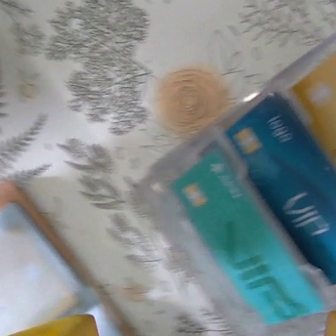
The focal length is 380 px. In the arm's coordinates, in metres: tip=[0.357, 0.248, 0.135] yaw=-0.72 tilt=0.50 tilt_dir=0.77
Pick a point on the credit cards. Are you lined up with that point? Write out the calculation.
Credit cards: pixel (313, 201)
Spot straight below the gripper: (201, 263)
Gap right in the picture: about 0.049 m
Gap up in the picture: about 0.032 m
Picture right, in the arm's axes = (cos(yaw), sin(yaw)) = (cos(-0.72), sin(-0.72)) = (0.752, -0.659)
Picture up, in the arm's axes = (-sin(yaw), cos(yaw)) = (0.659, 0.752)
Move = gap right * picture right + gap up * picture up = 0.049 * (0.752, -0.659) + 0.032 * (0.659, 0.752) = (0.058, -0.008) m
Goal = tip + move = (0.357, 0.248) + (0.058, -0.008) = (0.415, 0.240) m
Distance to move = sqrt(0.058^2 + (-0.008)^2) = 0.059 m
Lined up (within 0.02 m)? 0.059 >= 0.02, so no
